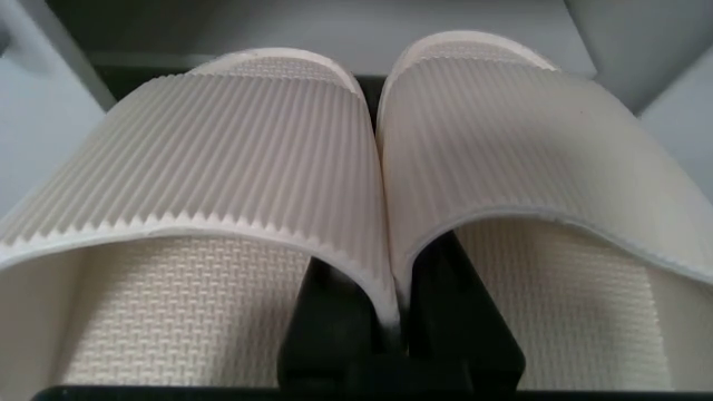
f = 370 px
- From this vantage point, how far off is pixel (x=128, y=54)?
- 294 millimeters.
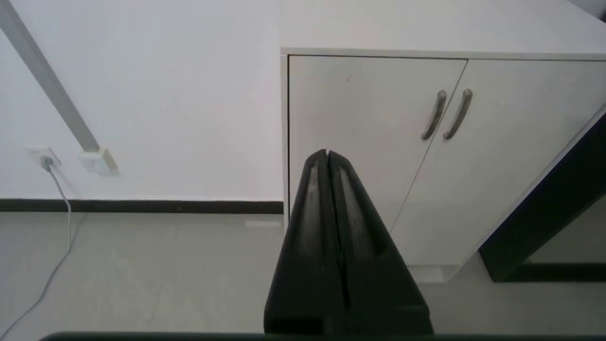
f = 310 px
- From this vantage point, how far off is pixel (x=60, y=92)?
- 739 millimeters.
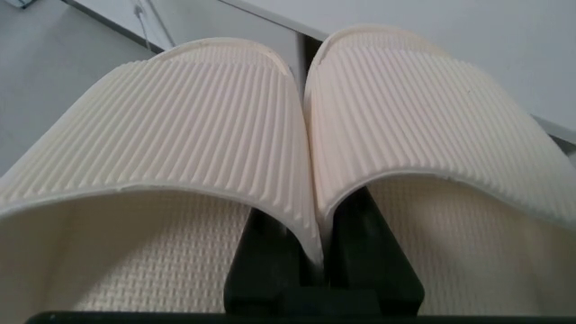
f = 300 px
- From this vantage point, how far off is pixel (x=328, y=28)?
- 310 millimeters.
